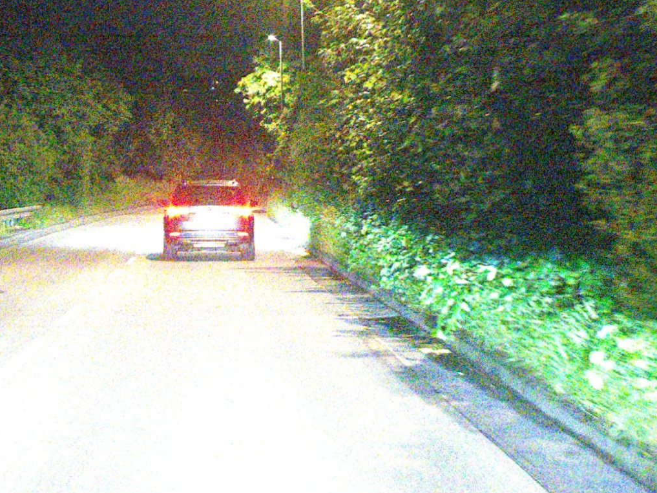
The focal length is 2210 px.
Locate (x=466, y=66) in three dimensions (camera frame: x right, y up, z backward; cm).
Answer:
(115, 149, -1847)

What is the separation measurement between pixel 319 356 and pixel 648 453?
8.24 meters

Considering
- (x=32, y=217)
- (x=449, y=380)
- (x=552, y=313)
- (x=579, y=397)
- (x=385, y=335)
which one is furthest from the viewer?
(x=32, y=217)

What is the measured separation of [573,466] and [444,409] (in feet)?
10.1

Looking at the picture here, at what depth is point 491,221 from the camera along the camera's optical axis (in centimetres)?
1597

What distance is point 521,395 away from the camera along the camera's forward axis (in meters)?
16.2

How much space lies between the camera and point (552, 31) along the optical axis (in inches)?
627

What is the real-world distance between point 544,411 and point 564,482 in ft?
11.5

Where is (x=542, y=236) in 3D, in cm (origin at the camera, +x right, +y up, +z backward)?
(146, 7, -1517)

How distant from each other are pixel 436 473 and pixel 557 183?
3.82 metres

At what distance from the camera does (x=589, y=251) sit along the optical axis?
15.0 meters

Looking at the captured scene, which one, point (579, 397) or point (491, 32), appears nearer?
point (579, 397)

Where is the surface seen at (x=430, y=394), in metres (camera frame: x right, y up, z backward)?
(0.75, -1.08, -16.32)

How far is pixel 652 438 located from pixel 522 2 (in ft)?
16.4

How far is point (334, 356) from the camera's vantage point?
19.9 meters

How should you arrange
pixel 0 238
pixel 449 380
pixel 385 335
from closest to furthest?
pixel 449 380, pixel 385 335, pixel 0 238

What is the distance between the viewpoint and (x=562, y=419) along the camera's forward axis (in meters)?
14.6

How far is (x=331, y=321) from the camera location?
81.9 ft

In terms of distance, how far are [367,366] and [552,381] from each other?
10.7 feet

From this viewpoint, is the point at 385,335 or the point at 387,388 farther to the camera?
the point at 385,335

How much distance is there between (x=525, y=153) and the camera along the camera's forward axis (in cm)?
1577

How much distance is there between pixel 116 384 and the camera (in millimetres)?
17042

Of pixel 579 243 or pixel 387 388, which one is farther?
pixel 387 388
